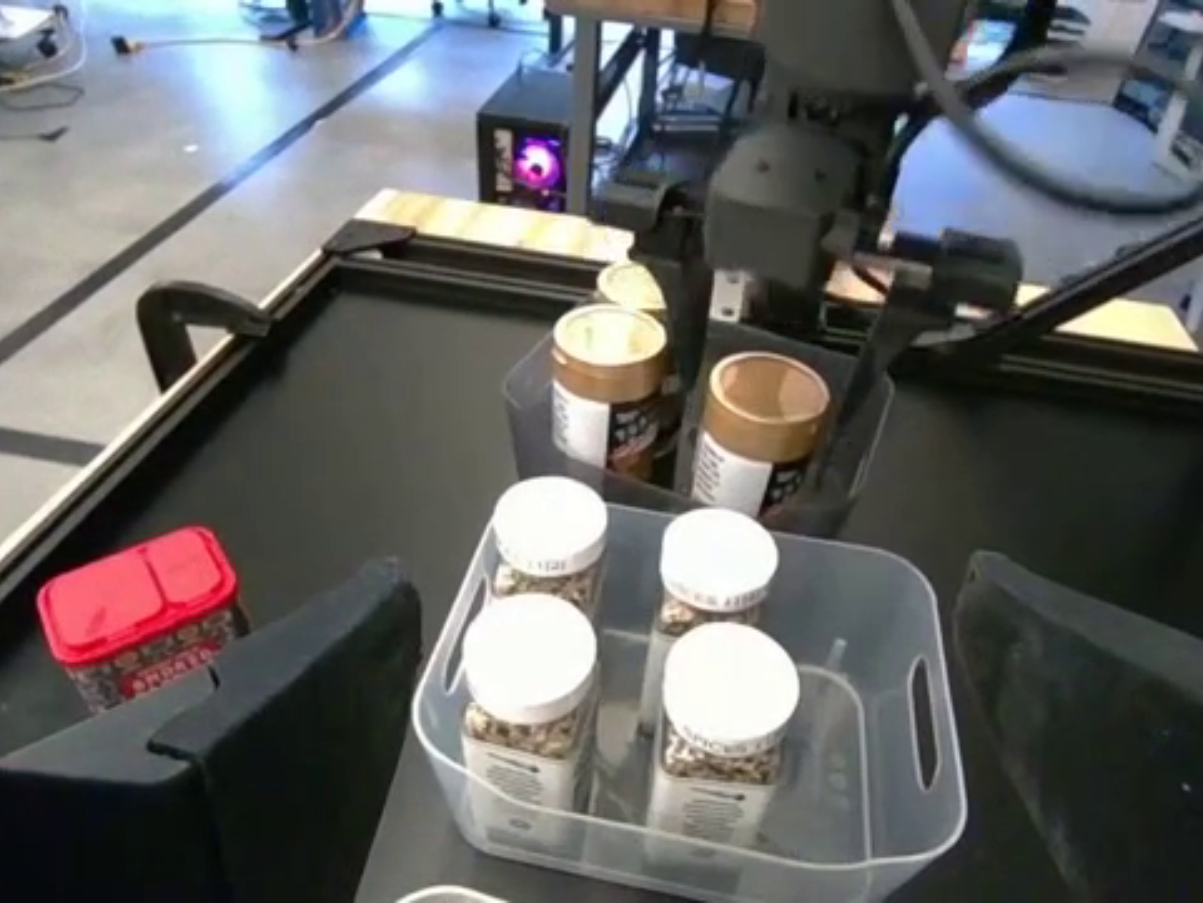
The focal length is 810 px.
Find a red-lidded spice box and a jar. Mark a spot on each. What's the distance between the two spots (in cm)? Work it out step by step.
Red-lidded spice box: pixel (141, 615), depth ~ 30.7 cm
Jar: pixel (765, 410), depth ~ 38.3 cm
Difference across the image ~ 26.5 cm
Depth difference = 38.3 - 30.7 = 7.6 cm
Total distance = sqrt(difference across the image**2 + depth difference**2) = sqrt(26.5**2 + 7.6**2) = 27.6 cm
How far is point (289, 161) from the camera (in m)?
2.892
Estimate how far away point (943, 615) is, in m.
0.446
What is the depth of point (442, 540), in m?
0.461
